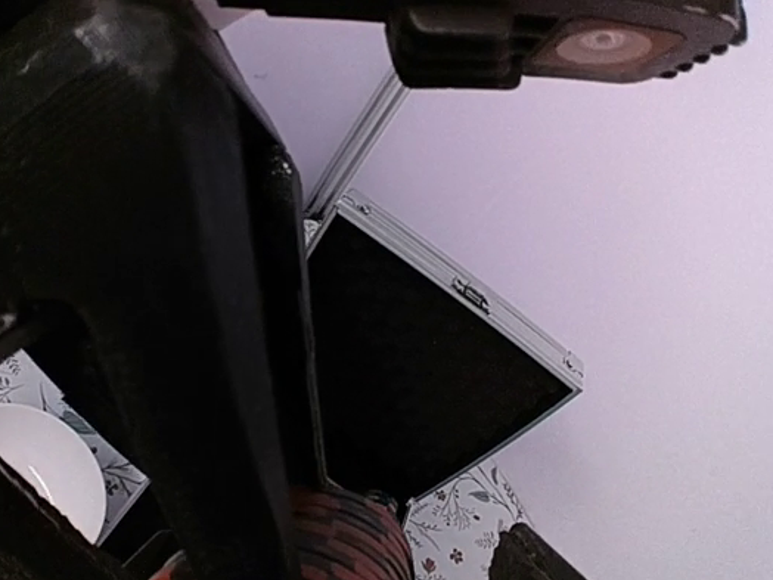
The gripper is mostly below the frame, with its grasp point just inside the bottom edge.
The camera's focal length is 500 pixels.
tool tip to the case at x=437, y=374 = 27 cm
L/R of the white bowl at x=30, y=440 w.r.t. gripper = left
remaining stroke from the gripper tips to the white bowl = 16 cm
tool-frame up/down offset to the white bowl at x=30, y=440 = 12 cm down
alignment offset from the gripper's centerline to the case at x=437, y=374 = 7 cm right, 11 cm down
